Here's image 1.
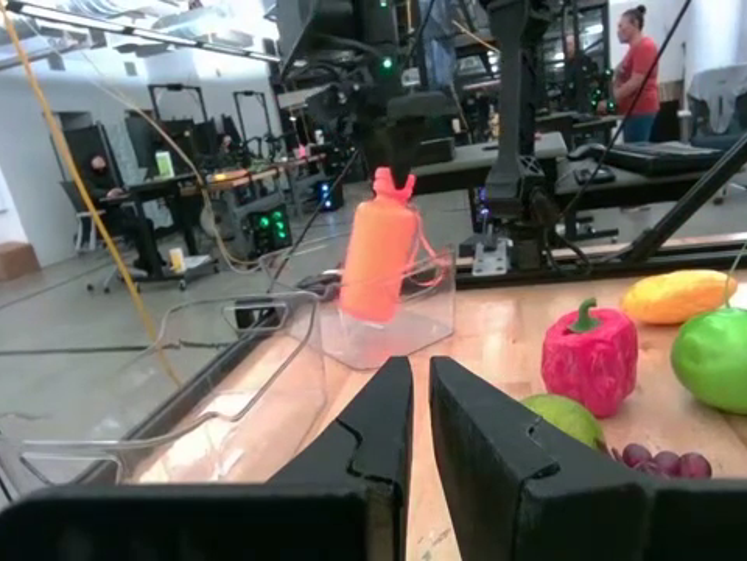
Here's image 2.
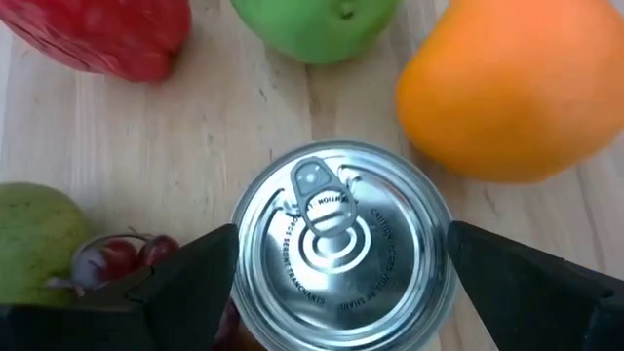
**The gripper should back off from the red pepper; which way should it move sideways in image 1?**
Left

